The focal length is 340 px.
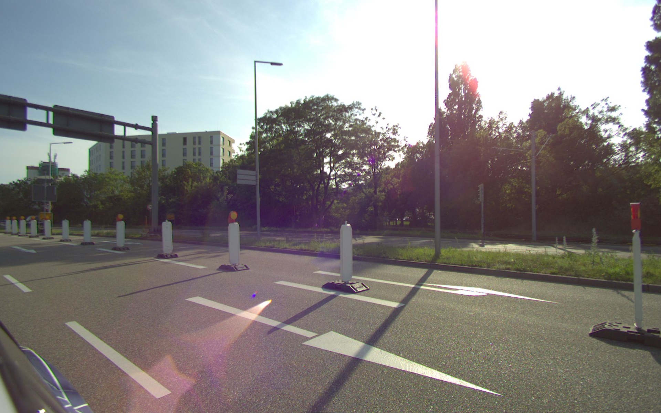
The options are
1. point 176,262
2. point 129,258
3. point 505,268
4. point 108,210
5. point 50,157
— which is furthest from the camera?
point 108,210

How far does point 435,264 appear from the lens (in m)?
8.47

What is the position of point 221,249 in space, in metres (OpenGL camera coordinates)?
(-4.23, -1.76, -13.97)

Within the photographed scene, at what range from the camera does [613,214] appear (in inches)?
984

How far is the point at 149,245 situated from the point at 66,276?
874cm

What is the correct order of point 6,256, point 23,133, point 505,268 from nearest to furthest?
point 505,268
point 6,256
point 23,133

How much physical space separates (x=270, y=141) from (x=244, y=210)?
13450 millimetres

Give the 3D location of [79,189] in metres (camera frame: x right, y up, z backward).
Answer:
(-46.04, 2.93, -64.22)

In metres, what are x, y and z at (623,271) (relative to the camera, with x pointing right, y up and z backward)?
(5.63, -1.21, -6.48)

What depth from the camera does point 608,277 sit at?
6379 mm

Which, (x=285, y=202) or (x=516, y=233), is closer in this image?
(x=516, y=233)

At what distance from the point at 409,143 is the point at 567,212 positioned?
13.9 meters

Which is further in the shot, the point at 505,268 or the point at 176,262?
the point at 176,262

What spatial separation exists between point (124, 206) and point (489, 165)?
169 feet

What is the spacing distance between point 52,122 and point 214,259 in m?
13.3

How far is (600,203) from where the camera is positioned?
1044 inches

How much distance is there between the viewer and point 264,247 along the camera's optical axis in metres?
13.2

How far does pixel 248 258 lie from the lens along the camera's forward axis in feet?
36.1

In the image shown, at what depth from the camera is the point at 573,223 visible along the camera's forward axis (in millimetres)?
26632

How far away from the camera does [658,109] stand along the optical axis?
38.0 m

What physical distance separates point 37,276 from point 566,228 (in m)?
31.7

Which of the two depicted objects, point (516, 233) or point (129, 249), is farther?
point (516, 233)

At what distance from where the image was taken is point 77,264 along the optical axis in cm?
1063
